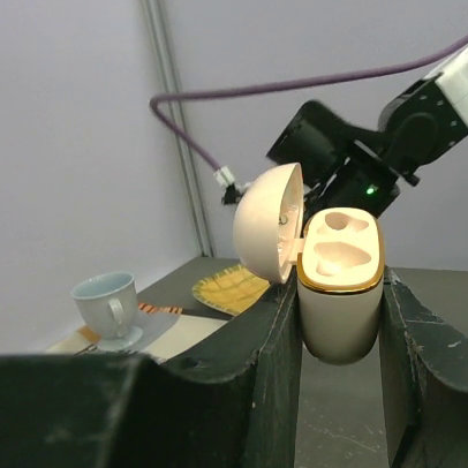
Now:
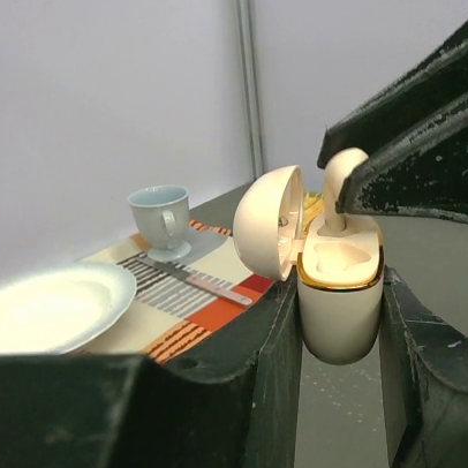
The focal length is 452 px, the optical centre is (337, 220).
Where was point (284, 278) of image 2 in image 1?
on the gripper
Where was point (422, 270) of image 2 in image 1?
hidden
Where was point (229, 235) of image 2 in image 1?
[182, 312]
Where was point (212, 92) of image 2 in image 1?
[149, 174]
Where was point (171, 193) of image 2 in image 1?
[116, 280]
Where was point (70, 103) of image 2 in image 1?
[2, 204]
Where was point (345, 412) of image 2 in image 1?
out of view
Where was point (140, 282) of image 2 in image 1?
hidden
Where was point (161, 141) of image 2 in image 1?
[102, 228]
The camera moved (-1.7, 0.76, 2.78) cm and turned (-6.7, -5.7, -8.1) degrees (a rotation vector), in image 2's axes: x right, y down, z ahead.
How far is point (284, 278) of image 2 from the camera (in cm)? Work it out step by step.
Same point in image 1: it moves with the camera, so can't triangulate
Depth by eye: about 12.5 cm
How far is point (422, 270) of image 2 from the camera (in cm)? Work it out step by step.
Same point in image 1: hidden, so can't triangulate
Depth by eye: about 63.9 cm
